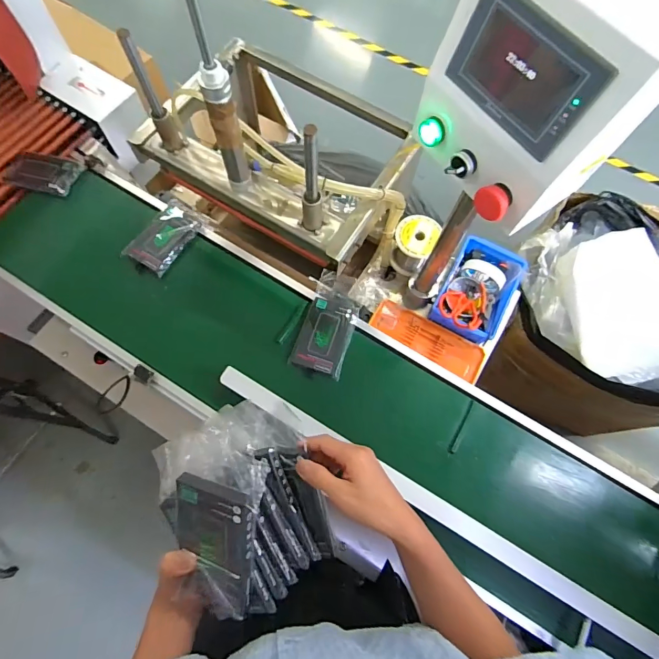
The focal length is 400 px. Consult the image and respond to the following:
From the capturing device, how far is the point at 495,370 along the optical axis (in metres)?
1.174

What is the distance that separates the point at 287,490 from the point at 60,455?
1.262m

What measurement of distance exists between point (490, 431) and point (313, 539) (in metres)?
0.399

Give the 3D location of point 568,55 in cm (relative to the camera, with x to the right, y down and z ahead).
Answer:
(19.2, -21.9, 32.2)

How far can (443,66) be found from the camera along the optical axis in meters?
0.408

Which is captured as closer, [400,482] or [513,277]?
[400,482]

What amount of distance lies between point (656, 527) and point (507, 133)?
682 mm

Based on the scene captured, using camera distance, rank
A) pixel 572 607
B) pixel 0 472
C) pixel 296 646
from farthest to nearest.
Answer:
pixel 0 472 → pixel 572 607 → pixel 296 646

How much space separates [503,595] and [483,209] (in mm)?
585

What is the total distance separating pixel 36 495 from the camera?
1298 mm

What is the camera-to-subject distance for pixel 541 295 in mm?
1002

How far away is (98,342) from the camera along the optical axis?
2.319 ft

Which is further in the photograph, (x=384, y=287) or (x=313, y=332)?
(x=384, y=287)

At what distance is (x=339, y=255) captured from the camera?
1.917 ft

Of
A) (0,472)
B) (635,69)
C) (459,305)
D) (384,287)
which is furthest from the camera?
(0,472)

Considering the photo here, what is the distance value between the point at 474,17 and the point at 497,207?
171 millimetres

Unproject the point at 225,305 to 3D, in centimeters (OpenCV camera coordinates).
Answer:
(-19.9, -4.6, 77.2)

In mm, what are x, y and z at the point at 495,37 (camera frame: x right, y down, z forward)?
(148, -261, 358)

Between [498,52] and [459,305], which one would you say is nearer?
[498,52]

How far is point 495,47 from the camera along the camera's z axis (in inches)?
14.27

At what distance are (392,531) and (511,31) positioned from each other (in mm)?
467

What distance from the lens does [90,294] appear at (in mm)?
982

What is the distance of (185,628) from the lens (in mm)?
429
